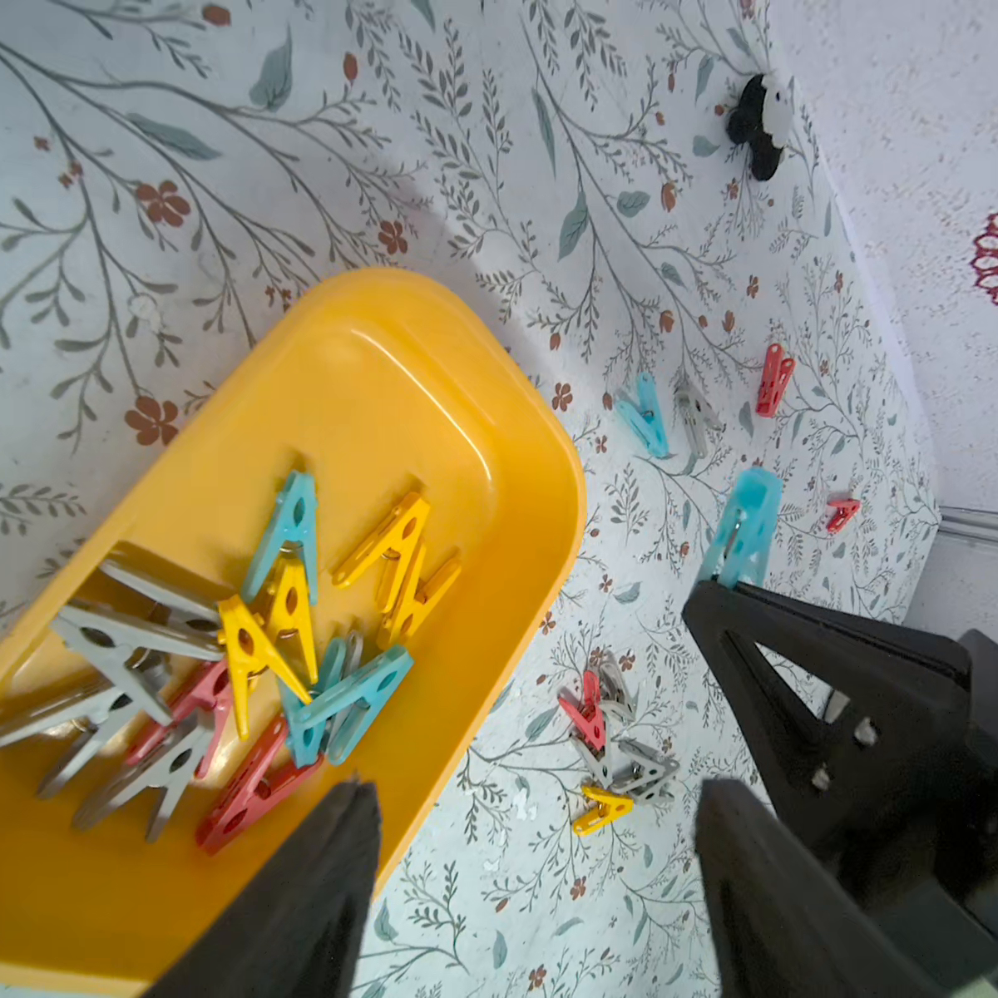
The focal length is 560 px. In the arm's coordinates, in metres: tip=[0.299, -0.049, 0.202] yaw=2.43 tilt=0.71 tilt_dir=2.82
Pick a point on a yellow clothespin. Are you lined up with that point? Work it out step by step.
Yellow clothespin: at (249, 649)
Spot straight below the gripper: (279, 546)
Offset right in the image: about -0.017 m
Offset up in the image: about -0.036 m
Image right, in the arm's axes = (cos(yaw), sin(yaw)) = (cos(2.43), sin(2.43)) = (-0.757, 0.653)
Image up, in the arm's axes = (-sin(yaw), cos(yaw)) = (-0.653, -0.757)
Move = offset right * image right + offset up * image up = -0.017 * (-0.757, 0.653) + (-0.036) * (-0.653, -0.757) = (0.036, 0.016) m
Goal = tip + move = (0.299, -0.049) + (0.036, 0.016) = (0.335, -0.033) m
Length of the move = sqrt(0.036^2 + 0.016^2) = 0.039 m
Lined up (within 0.02 m)? 0.039 >= 0.02, so no
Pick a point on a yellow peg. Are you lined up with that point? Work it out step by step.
Yellow peg: at (393, 538)
Spot straight below the gripper: (279, 546)
Offset right in the image: about 0.049 m
Offset up in the image: about -0.006 m
Image right, in the arm's axes = (cos(yaw), sin(yaw)) = (cos(2.43), sin(2.43)) = (-0.757, 0.653)
Image up, in the arm's axes = (-sin(yaw), cos(yaw)) = (-0.653, -0.757)
Move = offset right * image right + offset up * image up = 0.049 * (-0.757, 0.653) + (-0.006) * (-0.653, -0.757) = (-0.033, 0.037) m
Goal = tip + move = (0.299, -0.049) + (-0.033, 0.037) = (0.266, -0.012) m
Length of the move = sqrt((-0.033)^2 + 0.037^2) = 0.050 m
Lined up (within 0.02 m)? 0.050 >= 0.02, so no
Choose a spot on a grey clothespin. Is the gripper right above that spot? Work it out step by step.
Grey clothespin: at (166, 771)
Spot straight below the gripper: (279, 546)
Offset right in the image: about -0.050 m
Offset up in the image: about -0.074 m
Image right, in the arm's axes = (cos(yaw), sin(yaw)) = (cos(2.43), sin(2.43)) = (-0.757, 0.653)
Image up, in the arm's axes = (-sin(yaw), cos(yaw)) = (-0.653, -0.757)
Move = offset right * image right + offset up * image up = -0.050 * (-0.757, 0.653) + (-0.074) * (-0.653, -0.757) = (0.086, 0.023) m
Goal = tip + move = (0.299, -0.049) + (0.086, 0.023) = (0.385, -0.026) m
Length of the move = sqrt(0.086^2 + 0.023^2) = 0.089 m
Lined up (within 0.02 m)? 0.089 >= 0.02, so no
